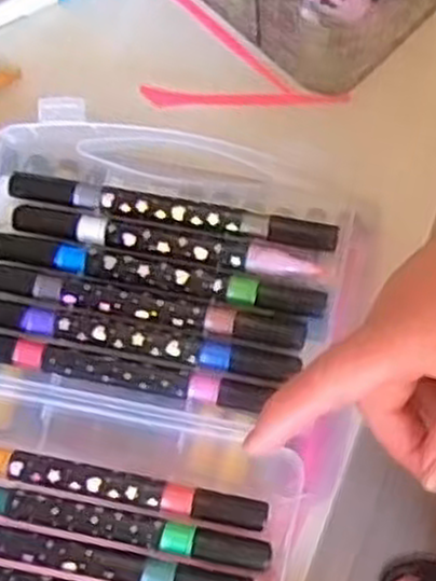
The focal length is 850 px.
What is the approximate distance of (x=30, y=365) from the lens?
1.188 feet

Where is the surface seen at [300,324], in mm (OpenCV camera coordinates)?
(35, 15, 359)

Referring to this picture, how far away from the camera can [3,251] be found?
14.98 inches

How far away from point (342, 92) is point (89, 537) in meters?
0.250

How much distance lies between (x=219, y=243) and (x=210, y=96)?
0.109 meters

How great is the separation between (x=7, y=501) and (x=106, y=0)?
26.8cm

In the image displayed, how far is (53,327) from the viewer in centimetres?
36.6

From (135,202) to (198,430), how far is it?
0.104 metres

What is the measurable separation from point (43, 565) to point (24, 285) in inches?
4.66

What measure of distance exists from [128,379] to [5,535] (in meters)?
0.077

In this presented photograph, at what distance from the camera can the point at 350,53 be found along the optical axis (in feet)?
1.337

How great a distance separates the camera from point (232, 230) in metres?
0.372

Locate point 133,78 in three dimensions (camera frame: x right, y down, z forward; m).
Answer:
(-0.043, -0.110, 0.452)

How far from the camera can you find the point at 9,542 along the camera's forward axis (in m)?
0.332

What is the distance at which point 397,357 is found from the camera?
0.872 ft

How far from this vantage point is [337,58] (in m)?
0.412

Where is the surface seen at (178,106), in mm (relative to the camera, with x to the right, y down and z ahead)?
(-20, -94, 445)

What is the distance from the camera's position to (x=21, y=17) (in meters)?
0.456
